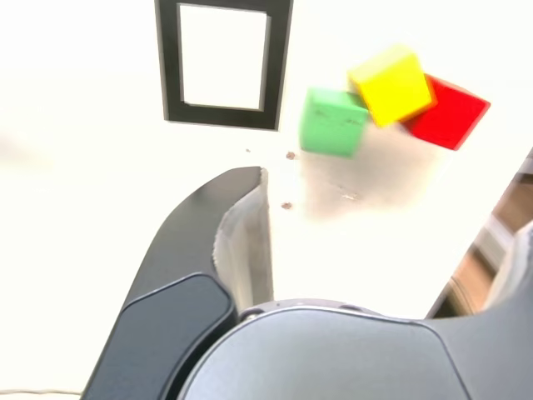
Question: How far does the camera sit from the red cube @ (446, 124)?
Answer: 23.7 cm

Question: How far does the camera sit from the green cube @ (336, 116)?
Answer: 23.3 cm

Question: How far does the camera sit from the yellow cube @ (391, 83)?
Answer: 21.9 cm

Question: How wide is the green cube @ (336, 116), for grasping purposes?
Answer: 4.5 cm

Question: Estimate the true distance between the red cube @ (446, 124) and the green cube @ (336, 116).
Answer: 8.3 cm

